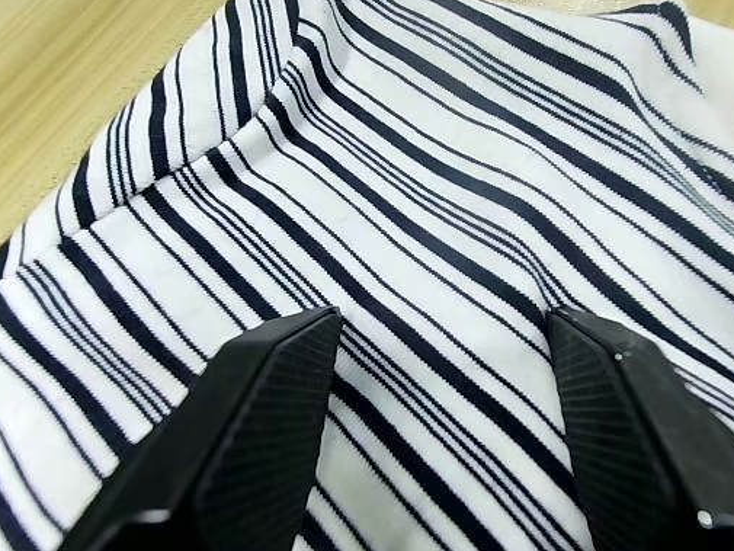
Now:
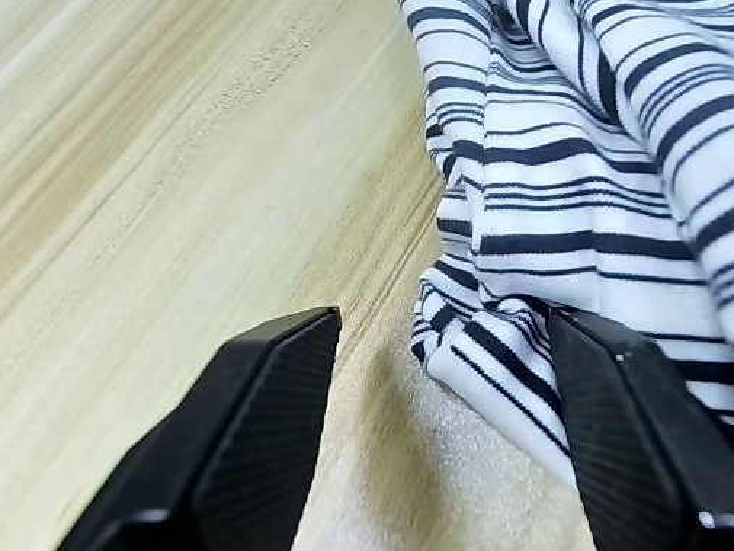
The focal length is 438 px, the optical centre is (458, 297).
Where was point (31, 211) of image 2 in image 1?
out of view
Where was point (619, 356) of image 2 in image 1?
on the gripper
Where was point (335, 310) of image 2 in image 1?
on the gripper
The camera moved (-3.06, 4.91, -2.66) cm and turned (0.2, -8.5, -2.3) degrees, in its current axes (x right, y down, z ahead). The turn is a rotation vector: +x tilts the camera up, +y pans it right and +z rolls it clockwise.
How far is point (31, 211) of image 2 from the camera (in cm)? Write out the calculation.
Match in image 1: out of view, so can't triangulate
Estimated depth ~ 16.5 cm
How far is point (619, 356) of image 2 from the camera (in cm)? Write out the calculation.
Match in image 1: it moves with the camera, so can't triangulate
Estimated depth ~ 6.7 cm
